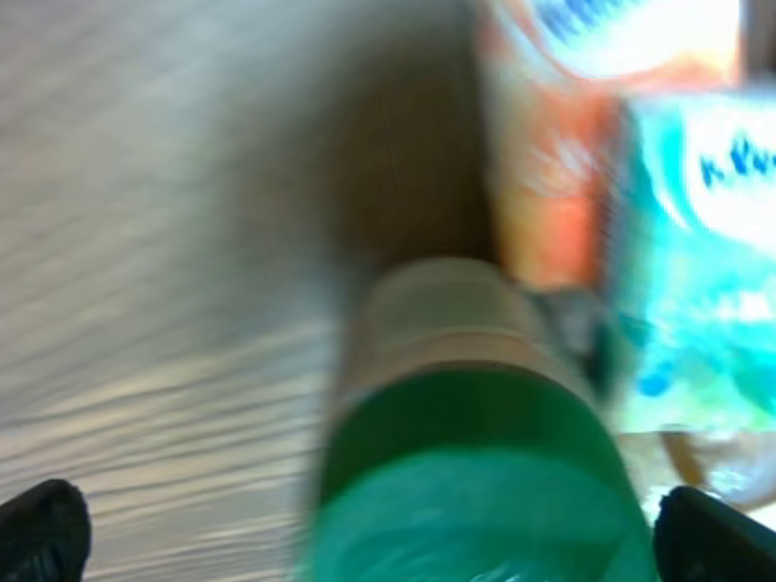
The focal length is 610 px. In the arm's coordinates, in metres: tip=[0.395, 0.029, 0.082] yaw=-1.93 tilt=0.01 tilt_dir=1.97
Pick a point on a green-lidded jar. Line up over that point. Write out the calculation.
Green-lidded jar: at (482, 534)
Spot straight below the gripper: (374, 503)
Error right in the image ≈ 0.017 m
Error up in the image ≈ -0.006 m
Image right, in the arm's axes = (cos(yaw), sin(yaw)) = (cos(-1.93), sin(-1.93)) = (-0.352, -0.936)
Image up, in the arm's axes = (-sin(yaw), cos(yaw)) = (0.936, -0.352)
Move = error right * image right + error up * image up = 0.017 * (-0.352, -0.936) + (-0.006) * (0.936, -0.352) = (-0.012, -0.014) m
Target = tip + move = (0.395, 0.029) + (-0.012, -0.014) = (0.383, 0.015) m
Distance to move = sqrt((-0.012)^2 + (-0.014)^2) = 0.018 m
Already lined up (within 0.02 m)? 0.018 < 0.02, so yes
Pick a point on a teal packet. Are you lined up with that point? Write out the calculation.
Teal packet: at (773, 181)
Spot straight below the gripper: (374, 503)
Error right in the image ≈ 0.072 m
Error up in the image ≈ 0.044 m
Image right, in the arm's axes = (cos(yaw), sin(yaw)) = (cos(-1.93), sin(-1.93)) = (-0.352, -0.936)
Image up, in the arm's axes = (-sin(yaw), cos(yaw)) = (0.936, -0.352)
Move = error right * image right + error up * image up = 0.072 * (-0.352, -0.936) + 0.044 * (0.936, -0.352) = (0.016, -0.083) m
Target = tip + move = (0.395, 0.029) + (0.016, -0.083) = (0.411, -0.054) m
Distance to move = sqrt(0.016^2 + (-0.083)^2) = 0.085 m
Lined up (within 0.02 m)? 0.085 >= 0.02, so no
